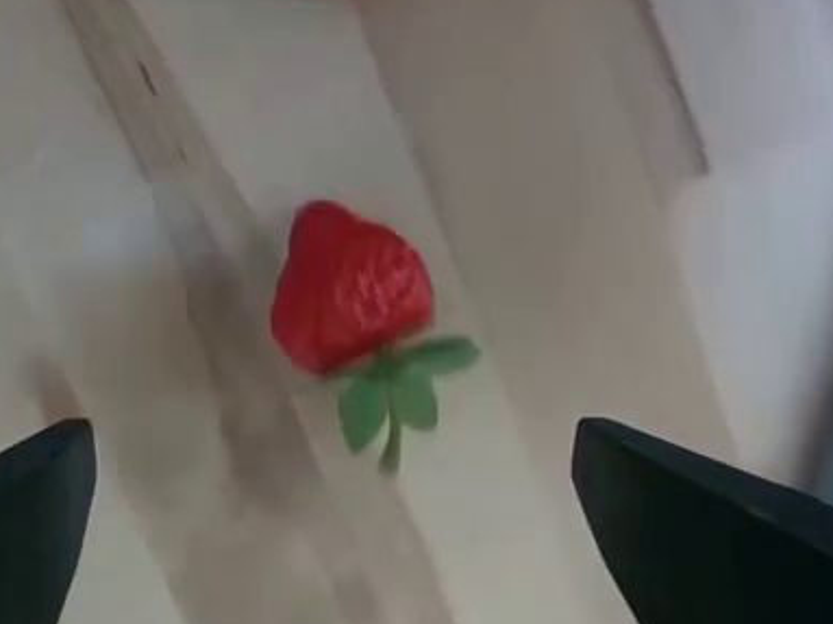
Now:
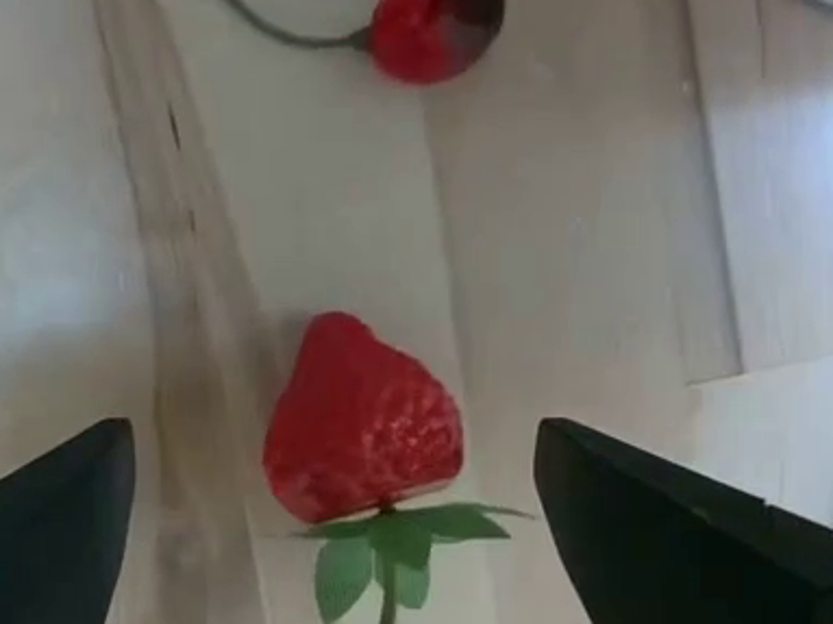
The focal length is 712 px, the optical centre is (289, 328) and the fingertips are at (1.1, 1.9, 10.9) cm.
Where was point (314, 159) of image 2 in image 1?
[269, 76]
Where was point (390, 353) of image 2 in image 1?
[355, 222]
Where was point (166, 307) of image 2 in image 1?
[179, 230]
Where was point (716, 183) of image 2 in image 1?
[651, 5]
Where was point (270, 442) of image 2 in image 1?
[275, 317]
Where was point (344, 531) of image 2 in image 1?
[344, 369]
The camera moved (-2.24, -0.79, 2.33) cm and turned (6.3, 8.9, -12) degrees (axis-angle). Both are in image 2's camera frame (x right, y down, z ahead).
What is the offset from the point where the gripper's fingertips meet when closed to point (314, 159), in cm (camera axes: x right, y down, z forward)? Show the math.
Match in image 1: (269, 76)
Lens distortion: small
Without the rotation = (269, 76) rotated by (-6.3, -8.9, 12) degrees = (204, 148)
Disparity in x = 204 − 314 = -110 px
Pixels from centre = 204 − 289 = -85 px
Depth = (focal length × move right − pixels from centre × move ahead) ÷ disparity = (712 × (-2.24) − (-85) × 2.33) ÷ (-110) = (-1594.88 − (-198.05)) ÷ (-110) = -1396.83 ÷ (-110) = 12.7 cm
Right of the camera = (x − centre x) × depth ÷ focal length = (314 − 289) × 12.7 ÷ 712 = 0.4 cm
Down from the camera = (y − centre y) × depth ÷ focal length = (159 − 328) × 12.7 ÷ 712 = -3.0 cm
Offset = (right, down, depth) − fingertips = (0.4, -3.0, 12.7) − (1.1, 1.9, 10.9) = (-0.7, -4.9, 1.8) cm
Would closing now pinch that exact spot? no
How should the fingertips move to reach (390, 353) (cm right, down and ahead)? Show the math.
Match in image 1: (355, 222)
Lens distortion: small
Without the rotation = (355, 222) rotated by (-6.3, -8.9, 12) degrees = (257, 305)
Disparity in x = 257 − 390 = -133 px
Pixels from centre = 257 − 289 = -32 px
Depth = (focal length × move right − pixels from centre × move ahead) ÷ disparity = (712 × (-2.24) − (-32) × 2.33) ÷ (-133) = (-1594.88 − (-74.56)) ÷ (-133) = -1520.32 ÷ (-133) = 11.4 cm
Right of the camera = (x − centre x) × depth ÷ focal length = (390 − 289) × 11.4 ÷ 712 = 1.6 cm
Down from the camera = (y − centre y) × depth ÷ focal length = (353 − 328) × 11.4 ÷ 712 = 0.4 cm
Offset = (right, down, depth) − fingertips = (1.6, 0.4, 11.4) − (1.1, 1.9, 10.9) = (0.5, -1.5, 0.5) cm
Would closing now pinch that exact spot? maybe
